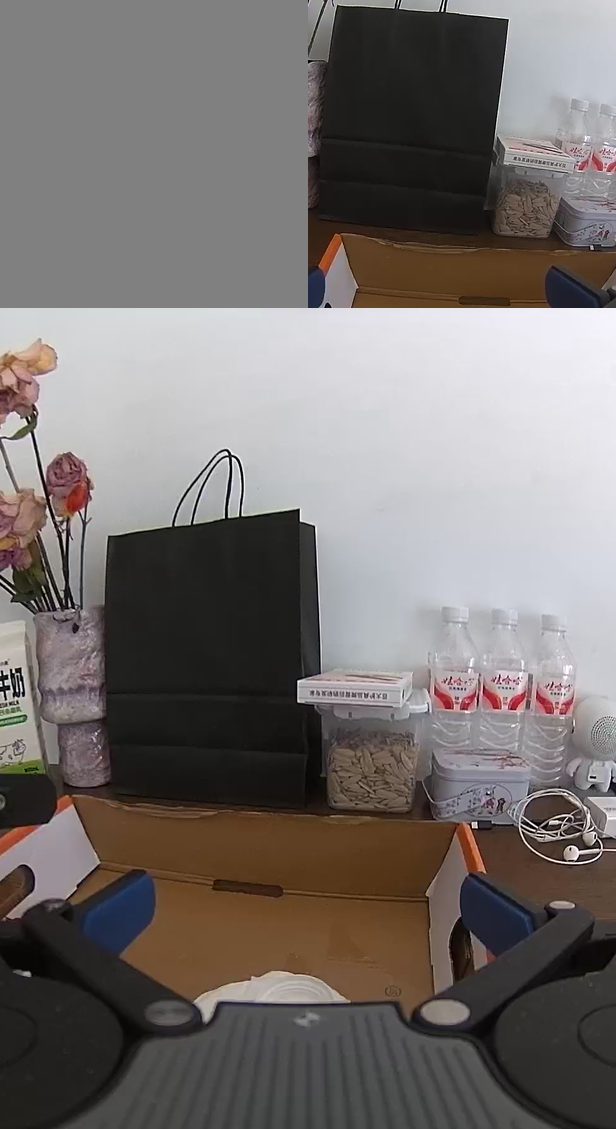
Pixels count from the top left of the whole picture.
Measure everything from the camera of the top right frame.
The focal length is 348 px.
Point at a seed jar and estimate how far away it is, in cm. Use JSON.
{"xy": [526, 207], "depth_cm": 52.3}
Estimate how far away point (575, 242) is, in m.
0.520
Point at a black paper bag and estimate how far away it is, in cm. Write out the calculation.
Location: (412, 114)
Edge pixels: (326, 81), (497, 101)
Span in pixels = sqrt((497 - 326)**2 + (101 - 81)**2) = 172 px
Actual span ~ 24.8 cm
Distance = focal length * actual span / span in pixels = 348 * 24.8 / 172 = 50.2 cm
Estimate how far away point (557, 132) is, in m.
0.600
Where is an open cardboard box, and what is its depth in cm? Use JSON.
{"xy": [484, 277], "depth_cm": 36.3}
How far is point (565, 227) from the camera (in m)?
0.537
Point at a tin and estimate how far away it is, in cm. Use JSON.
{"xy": [589, 221], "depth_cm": 51.5}
